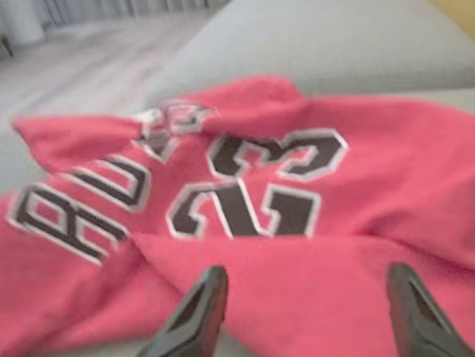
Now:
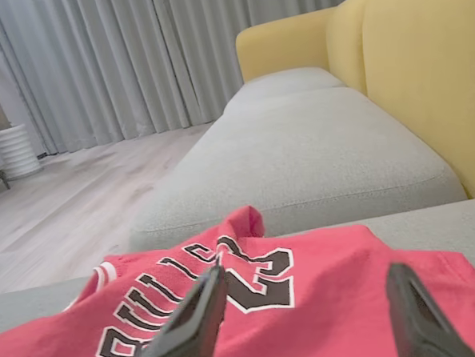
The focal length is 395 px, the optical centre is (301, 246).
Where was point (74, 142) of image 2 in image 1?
[81, 12]
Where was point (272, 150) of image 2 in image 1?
[300, 21]
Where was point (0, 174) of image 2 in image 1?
[3, 39]
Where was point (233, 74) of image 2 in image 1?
out of view
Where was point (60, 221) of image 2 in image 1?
[67, 94]
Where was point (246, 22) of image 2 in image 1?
out of view
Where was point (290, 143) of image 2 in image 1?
[321, 16]
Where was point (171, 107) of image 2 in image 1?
out of view
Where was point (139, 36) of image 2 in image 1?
out of view
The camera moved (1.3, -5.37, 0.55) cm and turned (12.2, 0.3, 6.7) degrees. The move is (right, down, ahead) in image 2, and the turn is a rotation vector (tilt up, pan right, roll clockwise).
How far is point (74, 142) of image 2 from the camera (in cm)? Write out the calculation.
Match in image 1: (81, 12)
Lens distortion: too large to triangulate
Depth by eye ≈ 354.5 cm
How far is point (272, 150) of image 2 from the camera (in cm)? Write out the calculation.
Match in image 1: (300, 21)
Lens distortion: small
Without the rotation = (300, 21) rotated by (-12.2, -0.3, -6.7) degrees = (279, 123)
Parallax in y = 123 − 150 = -27 px
Pixels from centre = 123 − 246 = -123 px
Depth = (focal length × move down − pixels from centre × move ahead) ÷ parallax = (395 × (-5.37) − (-123) × 0.55) ÷ (-27) = (-2121.15 − (-67.65)) ÷ (-27) = -2053.5 ÷ (-27) = 76.1 cm
